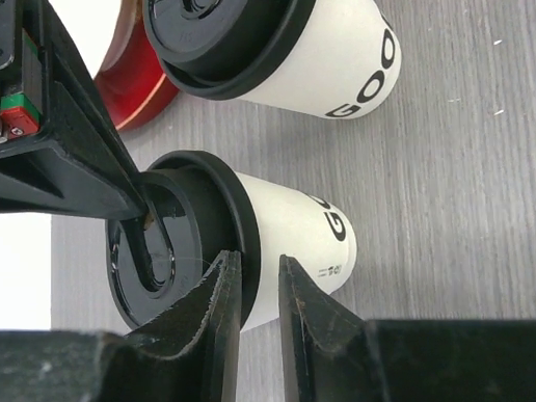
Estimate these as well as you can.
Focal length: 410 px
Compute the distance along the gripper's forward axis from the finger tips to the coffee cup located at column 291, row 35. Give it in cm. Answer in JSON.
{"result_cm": 5.9}
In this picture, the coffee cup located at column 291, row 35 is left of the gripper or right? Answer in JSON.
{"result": "right"}
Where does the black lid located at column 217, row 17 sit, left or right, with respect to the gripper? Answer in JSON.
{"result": "left"}
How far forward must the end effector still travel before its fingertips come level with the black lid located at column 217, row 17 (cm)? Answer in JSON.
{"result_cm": 6.6}
